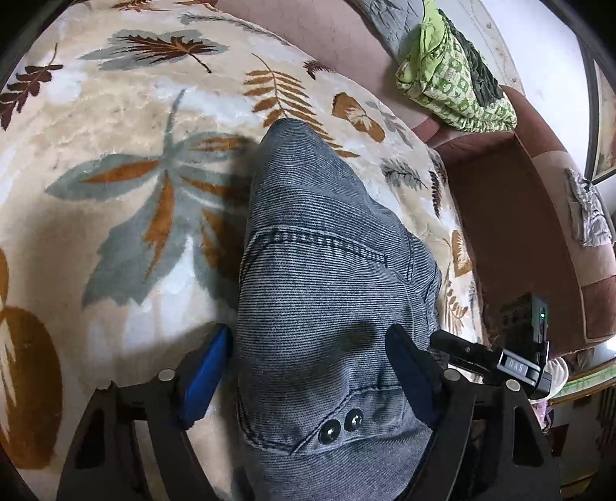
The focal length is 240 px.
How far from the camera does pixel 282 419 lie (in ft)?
0.278

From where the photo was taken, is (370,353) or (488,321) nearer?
(370,353)

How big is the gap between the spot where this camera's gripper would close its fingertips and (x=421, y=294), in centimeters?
11.3

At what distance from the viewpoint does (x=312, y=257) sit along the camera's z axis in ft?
0.359

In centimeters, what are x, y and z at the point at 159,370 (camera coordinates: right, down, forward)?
(-6.9, 5.0, 8.7)

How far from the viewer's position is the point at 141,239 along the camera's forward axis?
9.9 centimetres

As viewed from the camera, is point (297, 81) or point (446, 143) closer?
point (297, 81)

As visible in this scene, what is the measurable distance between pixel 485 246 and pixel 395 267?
0.620 metres

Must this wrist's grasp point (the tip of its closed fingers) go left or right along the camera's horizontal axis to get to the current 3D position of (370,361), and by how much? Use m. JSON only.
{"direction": "right", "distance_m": 0.035}

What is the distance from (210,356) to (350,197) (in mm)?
112

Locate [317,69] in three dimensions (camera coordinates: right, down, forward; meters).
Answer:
(0.018, -0.345, 0.313)

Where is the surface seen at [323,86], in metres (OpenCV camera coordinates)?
(0.026, -0.282, 0.295)

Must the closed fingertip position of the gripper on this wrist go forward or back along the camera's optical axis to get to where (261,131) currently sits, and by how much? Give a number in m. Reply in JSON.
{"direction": "forward", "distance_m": 0.049}

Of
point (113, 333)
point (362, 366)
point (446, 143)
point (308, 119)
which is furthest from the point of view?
point (446, 143)

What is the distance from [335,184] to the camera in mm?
130

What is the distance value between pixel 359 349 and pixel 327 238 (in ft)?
0.194

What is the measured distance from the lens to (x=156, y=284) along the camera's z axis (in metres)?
0.100

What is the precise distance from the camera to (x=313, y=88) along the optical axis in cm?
27.2

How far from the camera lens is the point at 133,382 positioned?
76 mm

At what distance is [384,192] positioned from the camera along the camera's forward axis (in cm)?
26.1

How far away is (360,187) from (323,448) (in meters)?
0.159

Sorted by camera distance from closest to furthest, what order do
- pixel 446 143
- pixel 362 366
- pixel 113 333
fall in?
pixel 113 333 < pixel 362 366 < pixel 446 143

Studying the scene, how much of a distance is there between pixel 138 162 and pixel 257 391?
0.140 meters

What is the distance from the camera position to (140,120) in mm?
107

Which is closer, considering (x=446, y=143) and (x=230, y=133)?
(x=230, y=133)

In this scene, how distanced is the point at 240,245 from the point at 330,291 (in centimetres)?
6.2

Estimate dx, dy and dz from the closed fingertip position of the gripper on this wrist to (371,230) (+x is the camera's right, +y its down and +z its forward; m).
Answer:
(0.040, -0.056, 0.010)
